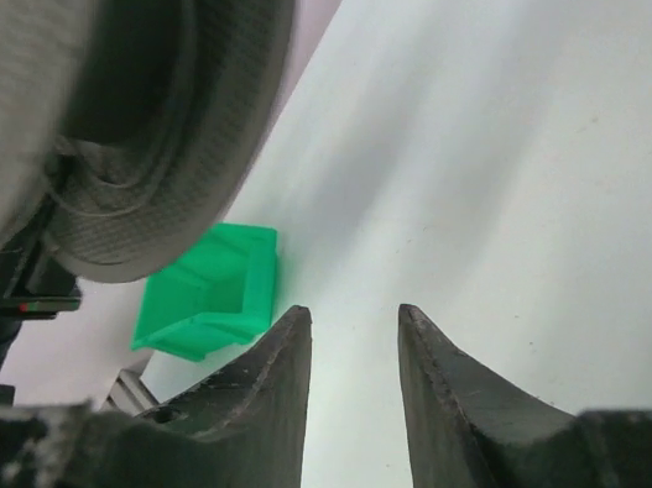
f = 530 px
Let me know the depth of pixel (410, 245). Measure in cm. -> 49.7 centimetres
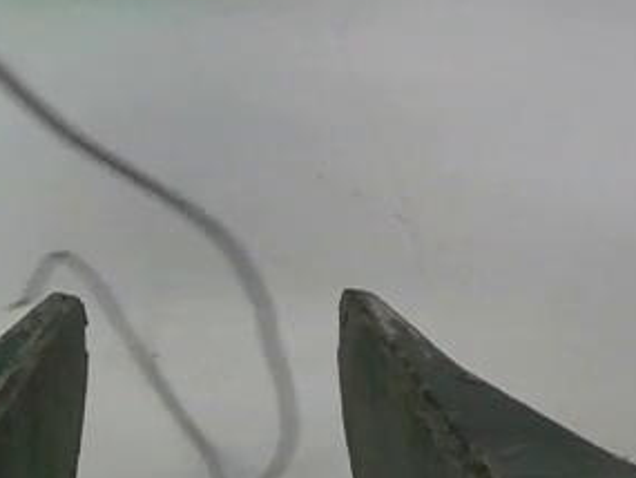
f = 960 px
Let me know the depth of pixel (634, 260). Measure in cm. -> 39.7 centimetres
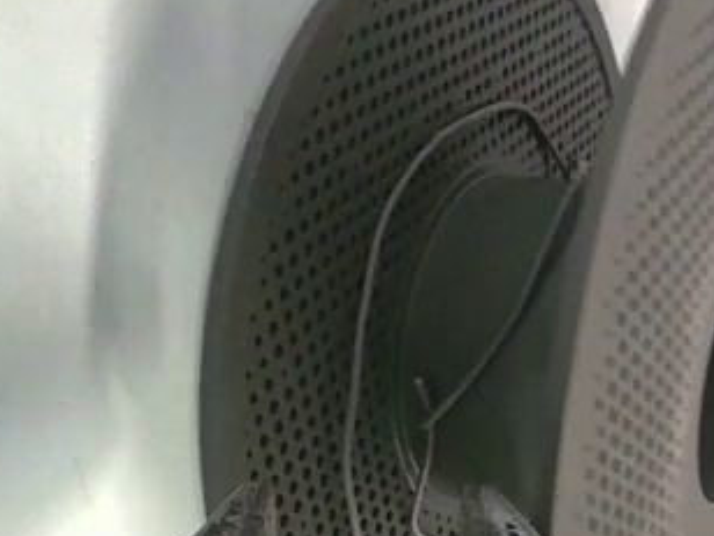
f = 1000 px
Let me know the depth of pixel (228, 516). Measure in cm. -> 12.6 centimetres
